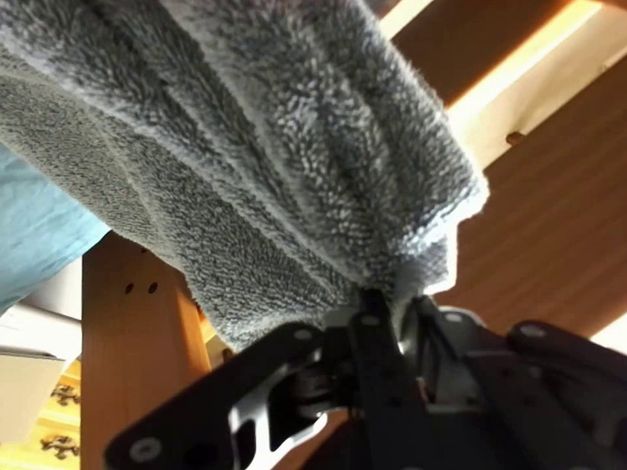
### Looking at this photo, what's the depth of point (539, 50)?
38.6 centimetres

### When you look at this picture and think about how far things are from the camera, which would you say is nearer, point (2, 397) or point (239, 272)?
point (239, 272)

### How far from point (575, 133) is point (326, 190)?
22.6 centimetres

### Point (575, 133) is how far from the camera?
30.2 centimetres

